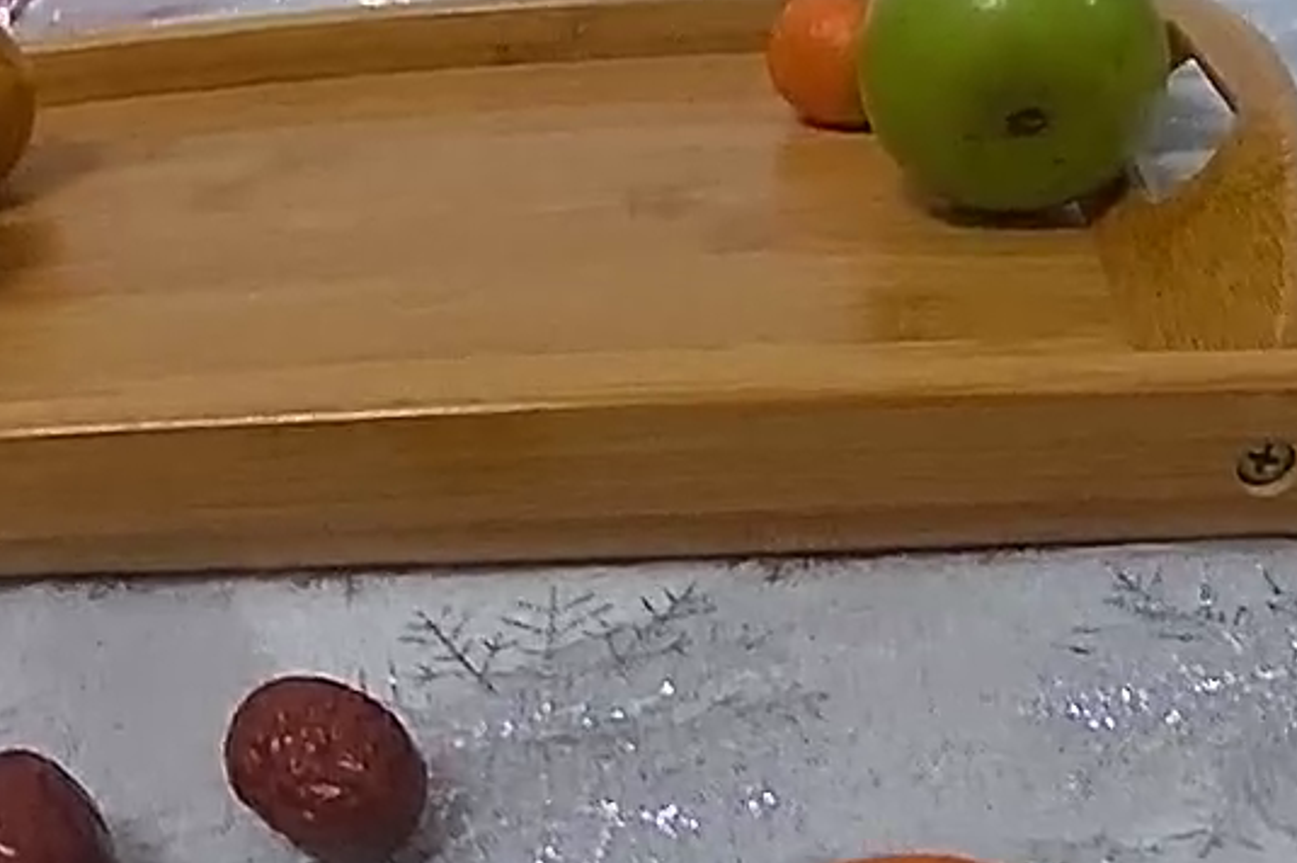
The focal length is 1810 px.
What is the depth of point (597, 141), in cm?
38.5
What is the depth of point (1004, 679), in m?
0.222
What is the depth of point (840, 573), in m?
0.242
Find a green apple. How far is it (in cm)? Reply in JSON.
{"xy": [1009, 64], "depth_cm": 30.7}
